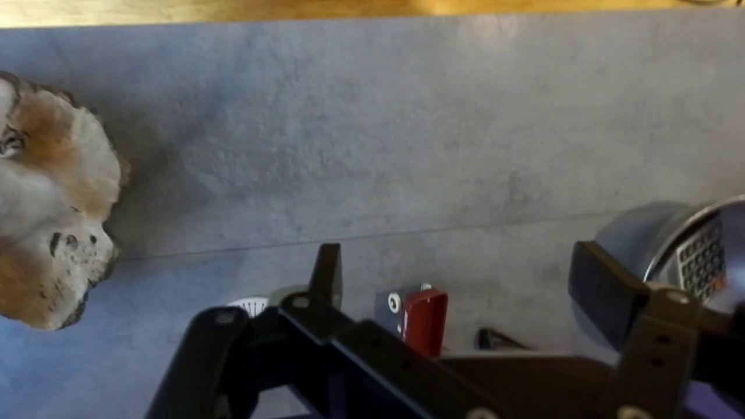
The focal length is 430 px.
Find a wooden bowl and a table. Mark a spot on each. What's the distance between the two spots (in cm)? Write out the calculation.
Wooden bowl: pixel (73, 169), depth ≈ 38.3 cm
Table: pixel (378, 145), depth ≈ 44.3 cm
Gap in the image plane ≈ 27.6 cm
Depth gap = 44.3 - 38.3 = 6.0 cm
Total distance = sqrt(gap in the image plane^2 + depth gap^2) = sqrt(27.6^2 + 6.0^2) = 28.2 cm
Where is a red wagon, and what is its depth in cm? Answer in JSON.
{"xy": [425, 323], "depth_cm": 45.1}
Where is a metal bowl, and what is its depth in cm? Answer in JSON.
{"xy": [669, 241], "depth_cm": 45.6}
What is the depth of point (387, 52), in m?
0.418
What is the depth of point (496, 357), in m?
0.096
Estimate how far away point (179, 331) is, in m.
0.474
